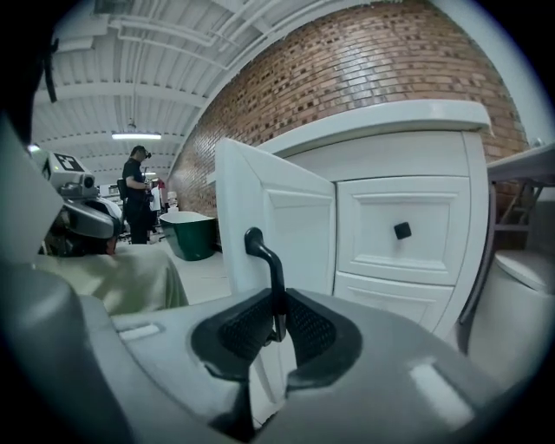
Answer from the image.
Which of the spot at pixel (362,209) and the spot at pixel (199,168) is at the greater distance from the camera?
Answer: My answer is the spot at pixel (199,168).
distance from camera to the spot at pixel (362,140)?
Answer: Approximately 0.234 metres.
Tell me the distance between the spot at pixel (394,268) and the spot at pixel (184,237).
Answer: Close to 1.869 metres.
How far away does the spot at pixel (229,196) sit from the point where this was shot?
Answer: Depth: 0.097 metres.
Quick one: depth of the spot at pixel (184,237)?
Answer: I'd say 1.420 metres.
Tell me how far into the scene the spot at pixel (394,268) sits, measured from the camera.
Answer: The spot at pixel (394,268) sits about 0.222 metres away.
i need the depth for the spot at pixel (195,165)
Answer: Around 2.054 metres.
